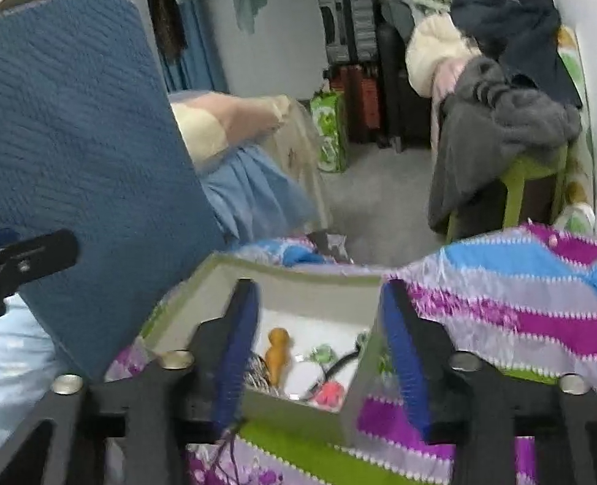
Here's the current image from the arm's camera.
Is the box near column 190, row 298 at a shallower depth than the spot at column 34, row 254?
No.
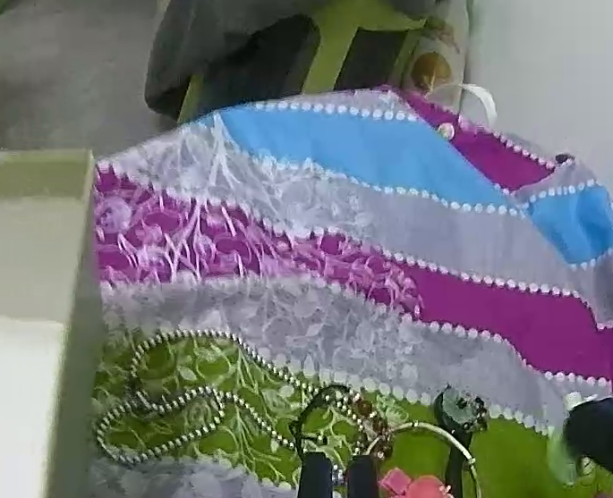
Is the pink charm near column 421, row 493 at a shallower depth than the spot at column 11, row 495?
No.
